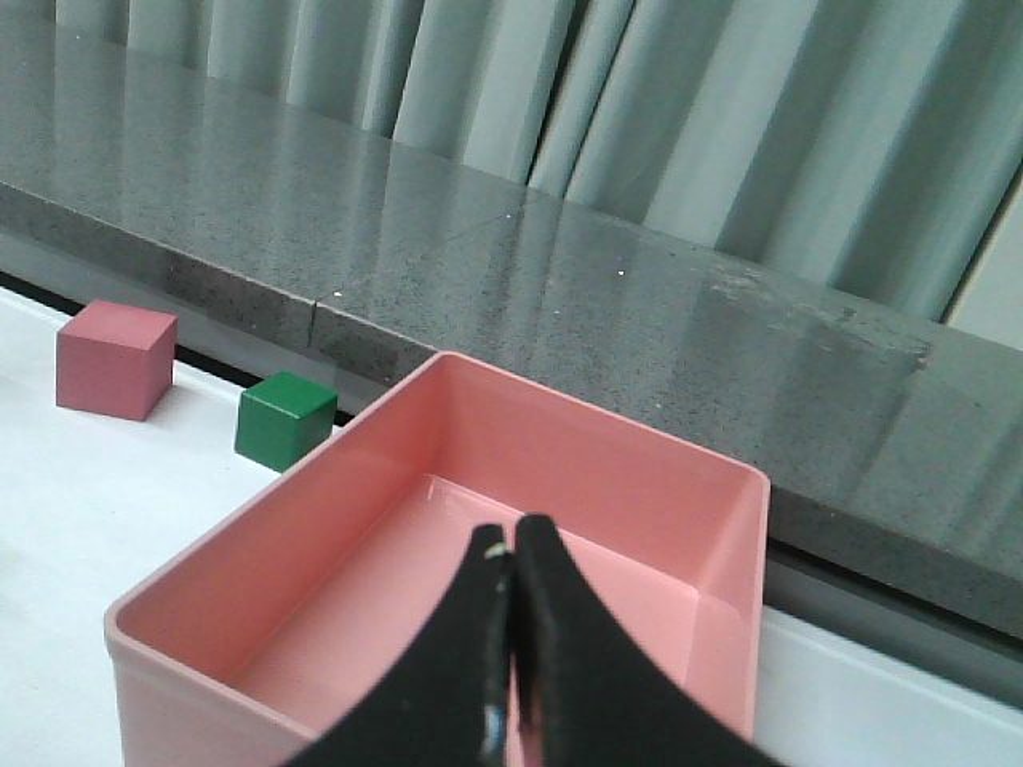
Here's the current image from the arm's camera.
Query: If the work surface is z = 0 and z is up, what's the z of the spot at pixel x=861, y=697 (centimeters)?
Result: 0.0
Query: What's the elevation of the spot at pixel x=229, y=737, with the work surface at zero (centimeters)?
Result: 8.5
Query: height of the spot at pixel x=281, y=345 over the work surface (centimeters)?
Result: 5.1
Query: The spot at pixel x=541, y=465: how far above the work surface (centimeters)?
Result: 4.9
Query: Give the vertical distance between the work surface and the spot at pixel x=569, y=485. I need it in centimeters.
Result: 4.2
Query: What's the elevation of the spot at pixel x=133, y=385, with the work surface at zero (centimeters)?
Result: 2.9
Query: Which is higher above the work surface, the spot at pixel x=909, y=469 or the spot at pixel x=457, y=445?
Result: spot at pixel x=909, y=469
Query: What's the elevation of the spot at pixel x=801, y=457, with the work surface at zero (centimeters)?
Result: 9.3
